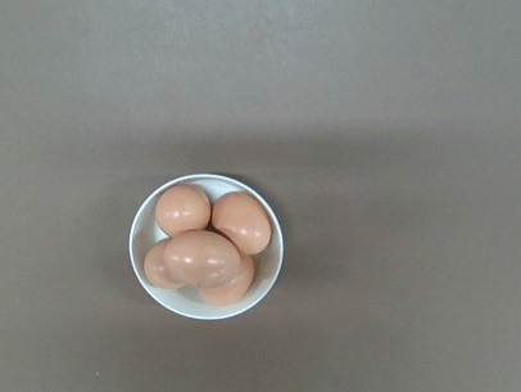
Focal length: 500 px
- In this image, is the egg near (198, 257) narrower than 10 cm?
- yes
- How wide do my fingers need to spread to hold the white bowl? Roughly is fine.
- 12 cm
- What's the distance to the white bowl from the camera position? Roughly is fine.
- 41 cm
